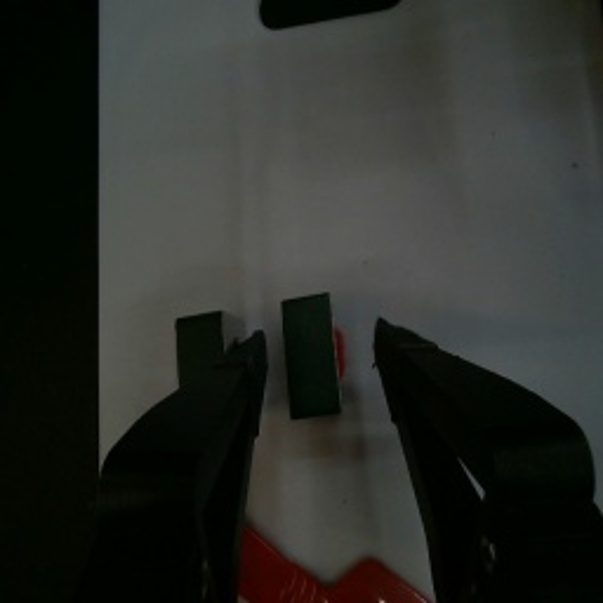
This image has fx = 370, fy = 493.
Q: Quick one: point (27,222) or point (248,347), which is farther out from the camera?
1: point (248,347)
2: point (27,222)
A: 2
Q: Looking at this photo, what's the depth of point (554,201)?
1: 17 centimeters
2: 37 centimeters
A: 1
Q: how much farther is point (128,356) compared to point (519,399)
1: 10 centimeters
2: 5 centimeters
3: 1 centimeter
4: 2 centimeters
A: 1
